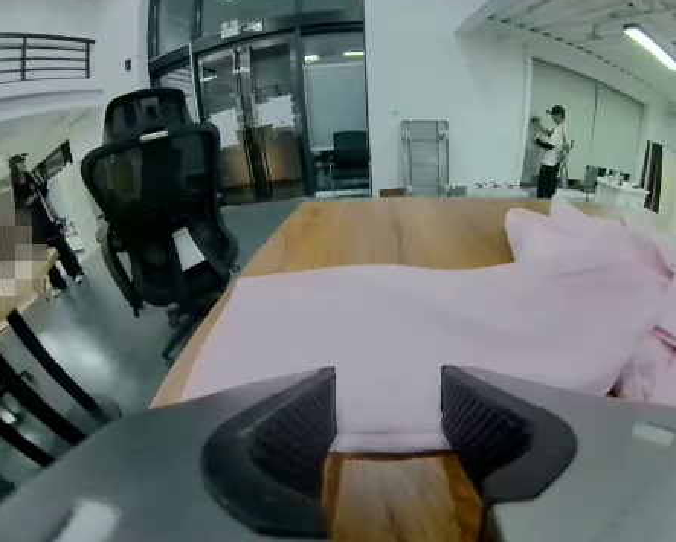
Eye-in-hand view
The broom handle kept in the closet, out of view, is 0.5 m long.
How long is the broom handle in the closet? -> The broom handle in the closet is 0.5 m long.
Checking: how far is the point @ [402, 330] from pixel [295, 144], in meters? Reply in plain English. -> Pixel [295, 144] lies at a distance from the point @ [402, 330] of about 3.67 m.
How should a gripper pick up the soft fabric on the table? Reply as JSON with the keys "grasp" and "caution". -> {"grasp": "Pinch the near edge between the two jaws and lift slowly", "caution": "Avoid pressing hard into the tabletop or dragging the bunched part off the table"}
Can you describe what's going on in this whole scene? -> A gripper with dark ridged jaws is at the edge of a pink cloth that is partly flat and partly bunched up on a wooden table. Behind it is a white-walled room with a mesh-backed chair, glass doors and a wheeled-looking metal frame. Two people stand in the background, one on each side.
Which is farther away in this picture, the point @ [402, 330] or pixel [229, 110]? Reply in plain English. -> Ranking the point @ [402, 330] and pixel [229, 110] by depth, the farther comes out as pixel [229, 110].
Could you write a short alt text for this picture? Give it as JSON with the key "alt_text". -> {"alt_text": "A two-jawed gripper reaches toward a pale pink cloth on a wooden table in a bright office-like room."}
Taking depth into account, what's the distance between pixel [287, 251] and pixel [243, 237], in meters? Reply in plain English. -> The distance from pixel [287, 251] to pixel [243, 237] is 2.59 m.
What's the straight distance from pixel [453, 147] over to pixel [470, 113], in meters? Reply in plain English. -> The straight-line distance between pixel [453, 147] and pixel [470, 113] is 0.54 m.
